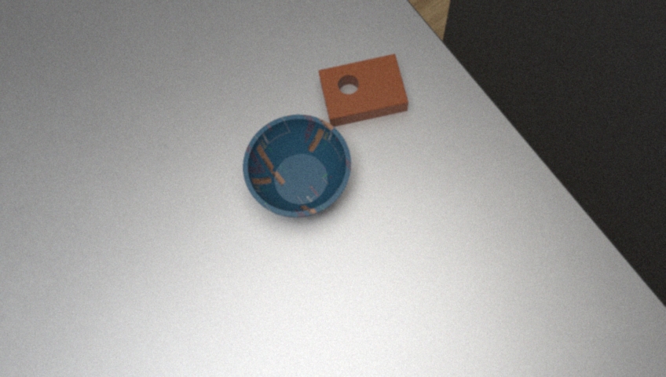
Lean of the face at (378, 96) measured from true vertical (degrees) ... 90
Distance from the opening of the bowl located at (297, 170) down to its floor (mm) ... 34
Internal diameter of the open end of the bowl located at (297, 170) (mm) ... 77
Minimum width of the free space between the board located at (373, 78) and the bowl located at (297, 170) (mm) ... 15
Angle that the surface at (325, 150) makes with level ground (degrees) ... 57
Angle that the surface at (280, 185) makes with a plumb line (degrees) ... 89
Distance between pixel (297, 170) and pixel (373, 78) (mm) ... 100
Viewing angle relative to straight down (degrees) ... 19
